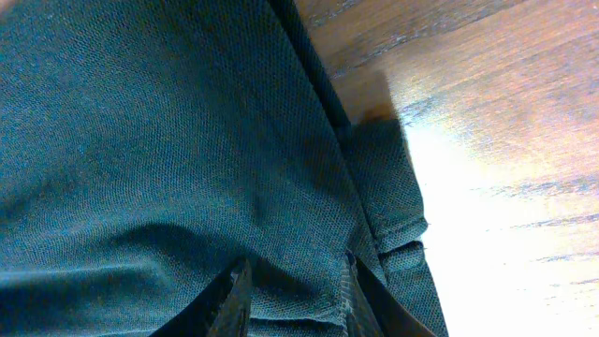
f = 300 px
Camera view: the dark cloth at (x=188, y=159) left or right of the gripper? left
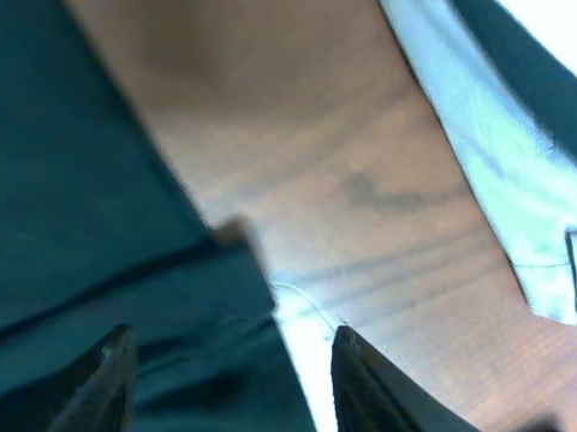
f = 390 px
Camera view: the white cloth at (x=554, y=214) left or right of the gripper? right
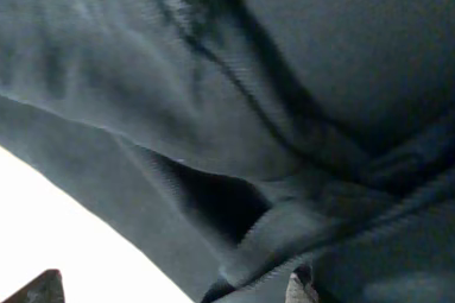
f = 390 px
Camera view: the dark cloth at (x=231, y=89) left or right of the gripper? right
